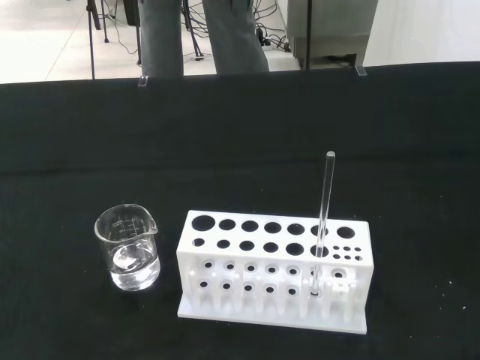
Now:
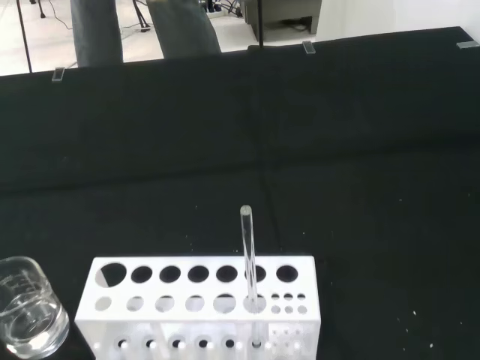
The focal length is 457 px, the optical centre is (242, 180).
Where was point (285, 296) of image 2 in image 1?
[344, 248]
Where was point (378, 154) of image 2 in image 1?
[422, 159]
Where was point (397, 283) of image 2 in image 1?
[436, 259]
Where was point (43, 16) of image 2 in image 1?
[106, 41]
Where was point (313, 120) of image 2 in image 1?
[364, 129]
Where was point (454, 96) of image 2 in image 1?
out of view
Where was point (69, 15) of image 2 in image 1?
[133, 41]
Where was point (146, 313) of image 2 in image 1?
[233, 251]
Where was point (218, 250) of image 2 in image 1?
hidden
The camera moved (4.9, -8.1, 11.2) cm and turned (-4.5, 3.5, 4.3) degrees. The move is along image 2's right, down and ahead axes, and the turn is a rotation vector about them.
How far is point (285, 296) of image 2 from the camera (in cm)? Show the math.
Same point in image 1: (344, 248)
Lens distortion: small
Corrected for the turn = (344, 248) rotated by (4.5, -3.5, -4.3) degrees = (318, 204)
Parallax in y = 204 - 296 = -92 px
Pixels from centre = 204 - 180 = 24 px
Depth = (focal length * move down - pixels from centre * move ahead) / parallax = (457 * (-8.1) - 24 * 11.2) / (-92) = (-3701.7 - 268.8) / (-92) = -3970.5 / (-92) = 43.2 cm
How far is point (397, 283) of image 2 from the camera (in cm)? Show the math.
Same point in image 1: (436, 259)
Lens distortion: small
Corrected for the turn = (436, 259) rotated by (4.5, -3.5, -4.3) degrees = (406, 208)
Parallax in y = 208 - 283 = -75 px
Pixels from centre = 208 - 180 = 28 px
Depth = (focal length * move down - pixels from centre * move ahead) / parallax = (457 * (-8.1) - 28 * 11.2) / (-75) = (-3701.7 - 313.6) / (-75) = -4015.3 / (-75) = 53.5 cm
